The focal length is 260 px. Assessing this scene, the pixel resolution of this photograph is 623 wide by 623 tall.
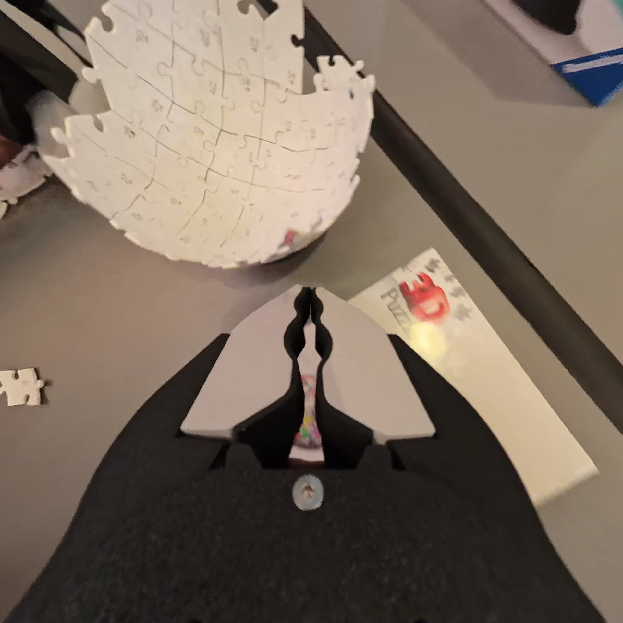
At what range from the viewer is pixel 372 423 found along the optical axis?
65 mm

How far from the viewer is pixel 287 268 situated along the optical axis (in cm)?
17.4

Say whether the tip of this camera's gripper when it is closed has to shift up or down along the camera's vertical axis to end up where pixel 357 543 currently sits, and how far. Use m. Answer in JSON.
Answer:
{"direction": "down", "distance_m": 0.049}

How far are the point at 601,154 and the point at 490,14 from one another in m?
0.117

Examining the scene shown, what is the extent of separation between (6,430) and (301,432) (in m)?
0.215

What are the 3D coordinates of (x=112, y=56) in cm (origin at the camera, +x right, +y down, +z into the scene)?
(-9.0, -11.5, 11.8)

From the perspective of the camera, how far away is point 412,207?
0.548 ft

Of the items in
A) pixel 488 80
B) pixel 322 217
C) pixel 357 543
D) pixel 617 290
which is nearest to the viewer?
pixel 357 543

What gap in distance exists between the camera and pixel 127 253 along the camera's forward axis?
0.190m

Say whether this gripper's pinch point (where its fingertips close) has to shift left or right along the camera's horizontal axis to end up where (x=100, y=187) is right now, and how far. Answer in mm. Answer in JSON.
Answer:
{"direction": "left", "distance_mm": 91}

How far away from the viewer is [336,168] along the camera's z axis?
0.422 feet

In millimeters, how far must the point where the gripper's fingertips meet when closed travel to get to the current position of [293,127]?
93

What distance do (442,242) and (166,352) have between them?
19.5cm

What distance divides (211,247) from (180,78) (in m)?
0.086

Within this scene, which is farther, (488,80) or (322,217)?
(488,80)

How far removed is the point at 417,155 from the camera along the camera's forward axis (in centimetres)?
16.9

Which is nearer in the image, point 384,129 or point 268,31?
point 268,31

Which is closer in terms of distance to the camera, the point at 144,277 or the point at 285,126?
the point at 285,126

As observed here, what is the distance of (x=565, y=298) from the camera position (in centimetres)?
15.0

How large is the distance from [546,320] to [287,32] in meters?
0.205

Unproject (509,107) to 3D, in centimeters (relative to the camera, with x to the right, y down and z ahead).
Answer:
(12.5, -12.8, 16.4)

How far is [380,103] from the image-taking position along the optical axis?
0.176m

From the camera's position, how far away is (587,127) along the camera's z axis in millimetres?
157

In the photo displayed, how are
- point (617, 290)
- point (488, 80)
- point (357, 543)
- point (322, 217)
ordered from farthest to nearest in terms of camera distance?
point (488, 80) > point (617, 290) > point (322, 217) > point (357, 543)

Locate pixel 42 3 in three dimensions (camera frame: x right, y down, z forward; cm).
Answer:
(-15.4, -17.7, 15.0)

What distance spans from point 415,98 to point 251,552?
236 millimetres

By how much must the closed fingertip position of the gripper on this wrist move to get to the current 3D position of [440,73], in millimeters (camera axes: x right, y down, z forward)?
(85, -147, 29)
